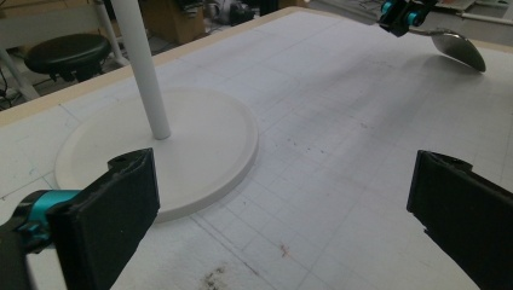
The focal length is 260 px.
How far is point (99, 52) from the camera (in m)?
1.048
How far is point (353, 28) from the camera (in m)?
0.585
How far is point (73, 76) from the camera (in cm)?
103.5
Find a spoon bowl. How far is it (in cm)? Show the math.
Position in the image: (461, 51)
Edge pixels: (430, 33), (482, 59)
Size in the image = √((482 − 430)² + (59 − 33)²) = 58 px
Real size ≈ 8.9 cm
Distance = focal length × real size / size in the image = 260 × 8.9 / 58 = 39.9 cm
